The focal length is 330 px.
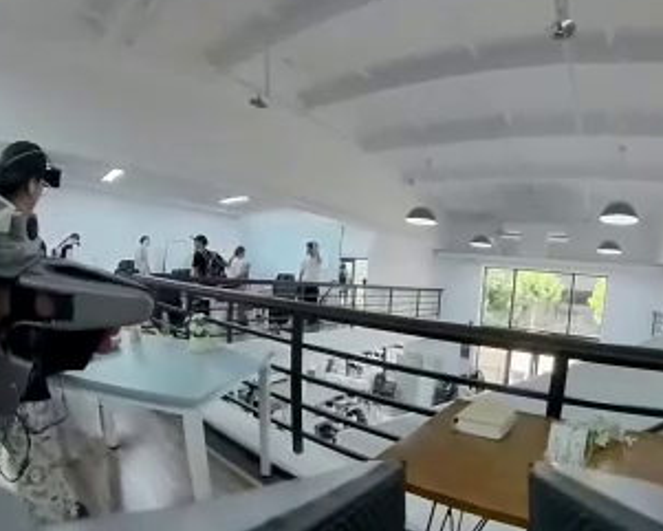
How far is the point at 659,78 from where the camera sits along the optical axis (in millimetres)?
2196

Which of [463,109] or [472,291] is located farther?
[472,291]

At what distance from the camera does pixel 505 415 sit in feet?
2.82

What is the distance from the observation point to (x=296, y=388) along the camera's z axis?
1.91 metres

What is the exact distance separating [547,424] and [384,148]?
5460mm

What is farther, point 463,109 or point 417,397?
point 417,397

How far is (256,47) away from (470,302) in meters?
5.14

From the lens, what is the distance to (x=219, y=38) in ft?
11.78

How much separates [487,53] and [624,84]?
1659 mm

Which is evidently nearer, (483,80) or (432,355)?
(483,80)

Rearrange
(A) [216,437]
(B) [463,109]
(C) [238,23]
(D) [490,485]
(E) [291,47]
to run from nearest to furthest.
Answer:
(D) [490,485]
(A) [216,437]
(C) [238,23]
(E) [291,47]
(B) [463,109]

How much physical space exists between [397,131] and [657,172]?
454.6 centimetres

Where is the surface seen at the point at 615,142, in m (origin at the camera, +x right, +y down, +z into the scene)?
(3.893, -1.983, 3.514)

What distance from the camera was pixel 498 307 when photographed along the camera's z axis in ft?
18.03

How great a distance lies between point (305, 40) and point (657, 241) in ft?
20.80

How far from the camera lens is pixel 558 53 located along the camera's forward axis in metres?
2.61

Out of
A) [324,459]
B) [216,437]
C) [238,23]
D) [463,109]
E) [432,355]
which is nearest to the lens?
[324,459]

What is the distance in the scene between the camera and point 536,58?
277.7cm

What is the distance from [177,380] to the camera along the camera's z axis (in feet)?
4.31

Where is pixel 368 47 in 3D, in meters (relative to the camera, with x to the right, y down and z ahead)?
(0.253, -2.473, 3.562)

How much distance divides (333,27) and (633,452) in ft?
13.72

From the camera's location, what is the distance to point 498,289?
5526 mm

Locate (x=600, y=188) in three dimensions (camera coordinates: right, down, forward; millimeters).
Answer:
(4618, -1555, 4583)
